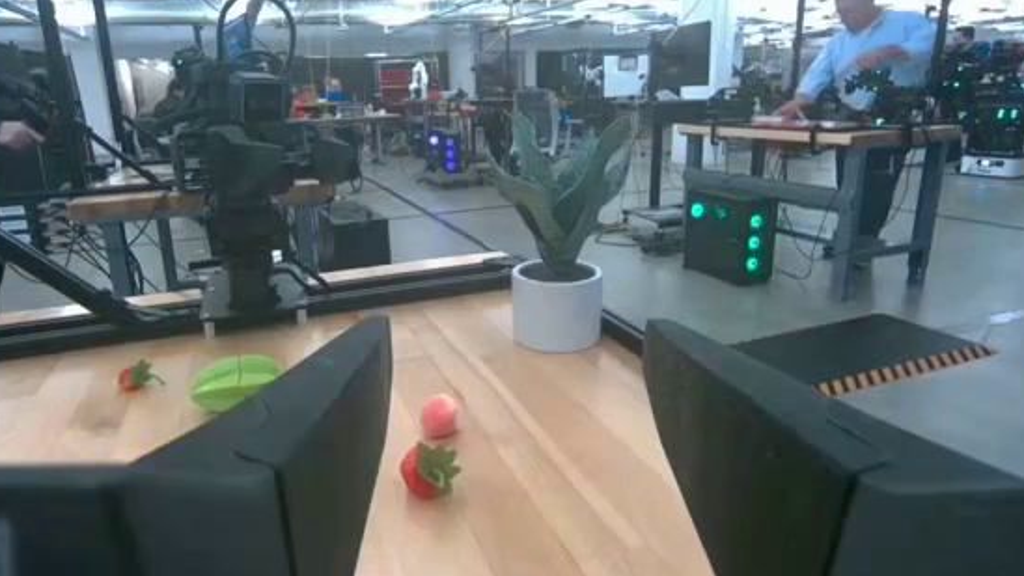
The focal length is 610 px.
Question: I need to know whether the red strawberry at (429,470) is too wide for fingers that open to 0.06m. Is it?
Answer: nope

Question: In the wrist camera's frame, what's the left/right, up/down and forward/back translation from the pink round fruit at (439,414) to the red strawberry at (429,470)? (in m)
Answer: 0.005m left, 0.017m down, 0.076m back

